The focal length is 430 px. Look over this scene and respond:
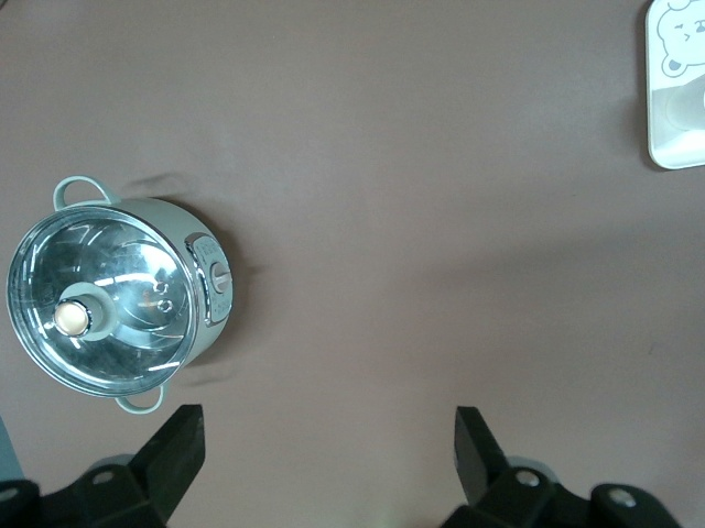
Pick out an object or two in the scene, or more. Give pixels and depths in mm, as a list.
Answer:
- tray [674, 99]: 555 mm

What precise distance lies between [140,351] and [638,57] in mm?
767

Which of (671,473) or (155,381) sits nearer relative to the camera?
(155,381)

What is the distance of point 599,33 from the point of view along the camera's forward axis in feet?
1.797

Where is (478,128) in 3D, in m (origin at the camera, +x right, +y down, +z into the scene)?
(0.167, -0.191, 0.578)

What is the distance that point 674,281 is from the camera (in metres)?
0.602

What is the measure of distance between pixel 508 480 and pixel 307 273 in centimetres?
53.8

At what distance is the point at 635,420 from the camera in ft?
2.115

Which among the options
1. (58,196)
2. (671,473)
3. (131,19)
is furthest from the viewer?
(671,473)

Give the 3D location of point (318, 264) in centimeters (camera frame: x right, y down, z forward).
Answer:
(-5.4, -0.6, 62.6)

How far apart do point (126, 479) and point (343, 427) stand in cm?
60.3

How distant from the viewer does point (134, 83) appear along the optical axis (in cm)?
59.0

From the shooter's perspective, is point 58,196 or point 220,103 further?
point 220,103

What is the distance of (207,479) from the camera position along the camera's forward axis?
70.4 cm

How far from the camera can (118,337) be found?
579 mm

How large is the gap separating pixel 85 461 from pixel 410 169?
2.336 ft

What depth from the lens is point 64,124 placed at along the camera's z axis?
0.606 m

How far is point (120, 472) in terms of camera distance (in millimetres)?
109
